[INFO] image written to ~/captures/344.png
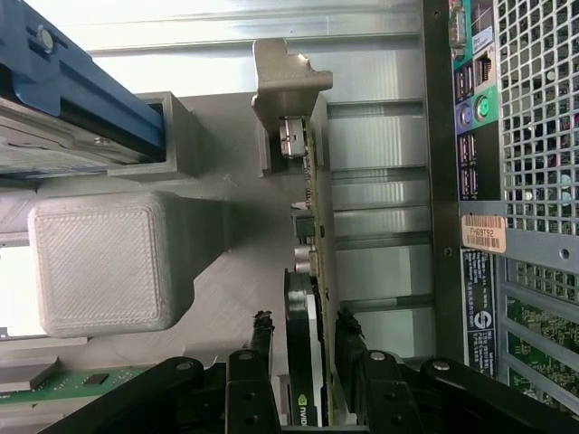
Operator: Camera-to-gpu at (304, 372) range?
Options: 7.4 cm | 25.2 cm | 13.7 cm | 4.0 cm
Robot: 13.7 cm
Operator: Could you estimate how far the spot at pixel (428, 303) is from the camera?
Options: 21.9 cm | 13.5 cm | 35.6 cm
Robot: 21.9 cm
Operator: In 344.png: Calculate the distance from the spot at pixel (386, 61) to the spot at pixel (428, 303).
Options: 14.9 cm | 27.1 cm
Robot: 14.9 cm
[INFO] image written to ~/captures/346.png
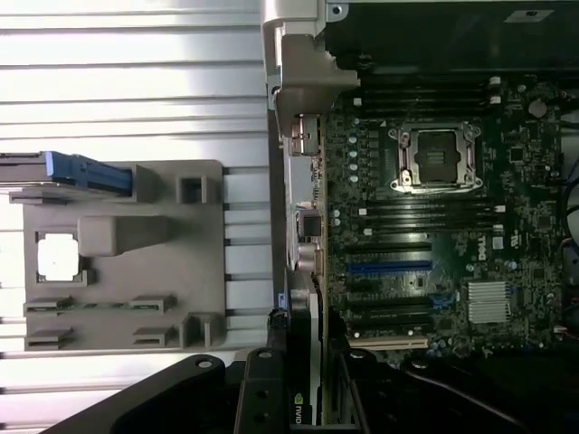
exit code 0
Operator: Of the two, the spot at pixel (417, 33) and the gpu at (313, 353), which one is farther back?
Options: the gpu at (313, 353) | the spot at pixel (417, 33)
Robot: the spot at pixel (417, 33)
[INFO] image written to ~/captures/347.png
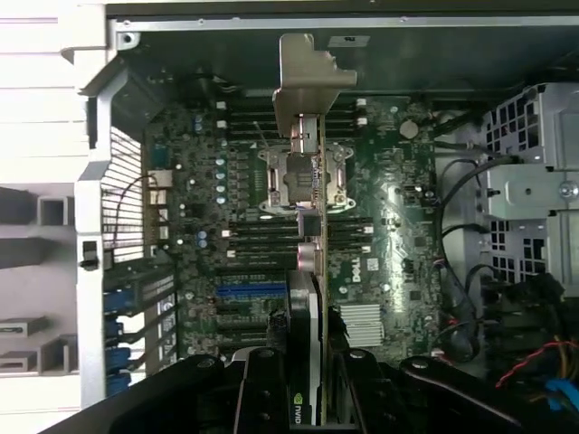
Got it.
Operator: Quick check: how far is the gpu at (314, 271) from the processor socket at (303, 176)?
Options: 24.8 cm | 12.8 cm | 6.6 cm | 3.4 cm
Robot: 24.8 cm
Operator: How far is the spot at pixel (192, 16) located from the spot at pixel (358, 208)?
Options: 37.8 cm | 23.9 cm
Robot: 23.9 cm
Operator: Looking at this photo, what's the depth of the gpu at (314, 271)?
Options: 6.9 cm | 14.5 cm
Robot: 14.5 cm
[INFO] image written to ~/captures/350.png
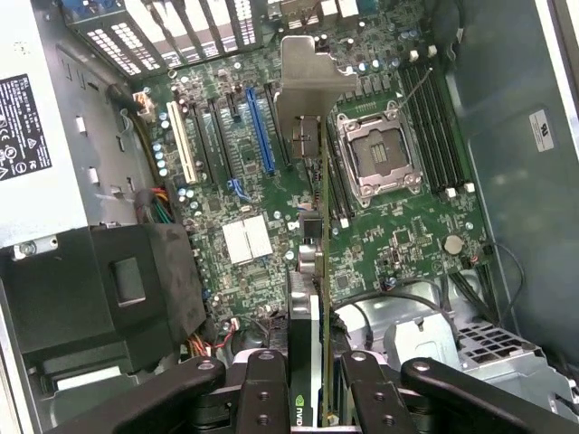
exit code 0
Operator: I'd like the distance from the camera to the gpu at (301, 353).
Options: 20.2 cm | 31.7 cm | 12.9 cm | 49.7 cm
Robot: 12.9 cm
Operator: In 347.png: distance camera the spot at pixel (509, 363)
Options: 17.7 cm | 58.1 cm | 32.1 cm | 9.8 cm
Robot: 32.1 cm
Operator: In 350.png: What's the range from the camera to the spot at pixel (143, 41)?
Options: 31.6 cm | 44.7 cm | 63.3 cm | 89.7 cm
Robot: 31.6 cm
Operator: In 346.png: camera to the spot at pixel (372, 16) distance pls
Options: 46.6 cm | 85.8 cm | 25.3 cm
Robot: 25.3 cm
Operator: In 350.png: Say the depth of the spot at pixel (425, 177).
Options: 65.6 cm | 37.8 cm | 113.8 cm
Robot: 37.8 cm
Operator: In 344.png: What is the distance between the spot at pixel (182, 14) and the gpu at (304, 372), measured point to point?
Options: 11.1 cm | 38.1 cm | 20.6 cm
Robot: 20.6 cm
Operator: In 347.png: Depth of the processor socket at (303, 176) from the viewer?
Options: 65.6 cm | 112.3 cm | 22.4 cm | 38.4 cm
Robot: 38.4 cm
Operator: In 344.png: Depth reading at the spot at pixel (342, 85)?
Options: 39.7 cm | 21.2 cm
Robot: 21.2 cm
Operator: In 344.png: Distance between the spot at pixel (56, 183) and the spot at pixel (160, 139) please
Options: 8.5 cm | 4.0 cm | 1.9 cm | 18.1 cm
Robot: 8.5 cm
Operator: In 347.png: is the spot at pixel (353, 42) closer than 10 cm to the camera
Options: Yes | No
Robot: No
